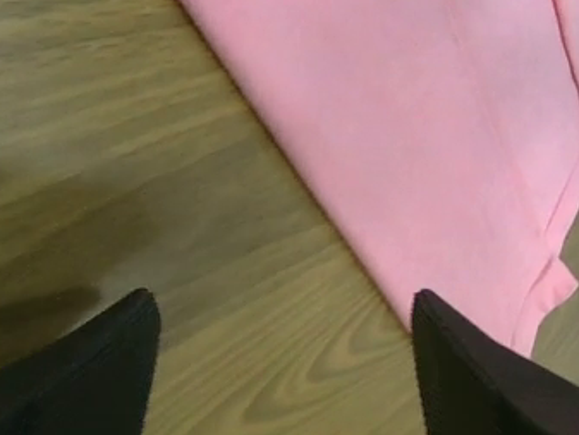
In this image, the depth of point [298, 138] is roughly 7.7 inches.
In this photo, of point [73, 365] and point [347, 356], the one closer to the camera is point [73, 365].
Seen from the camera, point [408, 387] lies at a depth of 10.9 inches.
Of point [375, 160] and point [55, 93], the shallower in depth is point [55, 93].
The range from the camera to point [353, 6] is 7.9 inches.
